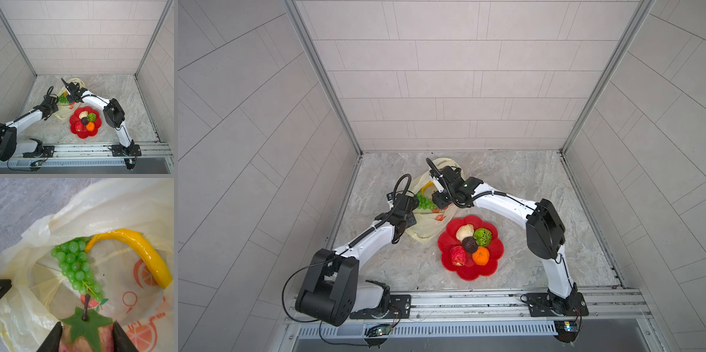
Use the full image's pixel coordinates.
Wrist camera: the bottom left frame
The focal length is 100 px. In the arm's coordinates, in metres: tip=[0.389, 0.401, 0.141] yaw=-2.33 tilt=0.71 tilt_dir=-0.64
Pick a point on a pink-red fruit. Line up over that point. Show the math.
Pink-red fruit: pixel (82, 342)
Going straight down, the gripper lands at: (85, 327)
Offset right in the picture ≈ 0.001 m
Offset up in the picture ≈ -0.001 m
Picture right, in the arm's axes = (cos(yaw), sin(yaw)) = (cos(-2.33), sin(-2.33)) = (-0.688, -0.725)
Picture up, in the arm's axes = (-sin(yaw), cos(yaw)) = (0.725, -0.688)
Move = offset right × picture right + offset up × picture up = 0.001 × (-0.688, -0.725) + (-0.001) × (0.725, -0.688) = (-0.001, 0.000) m
New position = tip + move = (0.389, 0.401) + (-0.001, 0.000) = (0.388, 0.401) m
Length of the move = √((-0.001)² + 0.000²) = 0.001 m
Lined up before the move (within 0.02 m)? 0.001 < 0.02, so yes
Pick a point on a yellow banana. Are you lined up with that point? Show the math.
Yellow banana: pixel (148, 253)
Going straight down, the gripper lands at: (85, 327)
Offset right in the picture ≈ 0.112 m
Offset up in the picture ≈ 0.101 m
Picture right, in the arm's axes = (cos(yaw), sin(yaw)) = (cos(-2.33), sin(-2.33)) = (-0.688, -0.725)
Picture up, in the arm's axes = (-sin(yaw), cos(yaw)) = (0.725, -0.688)
Move = offset right × picture right + offset up × picture up = 0.112 × (-0.688, -0.725) + 0.101 × (0.725, -0.688) = (-0.004, -0.151) m
New position = tip + move = (0.389, 0.401) + (-0.004, -0.151) = (0.385, 0.250) m
Length of the move = √((-0.004)² + (-0.151)²) = 0.151 m
Lined up (within 0.02 m)? 0.151 ≥ 0.02, so no
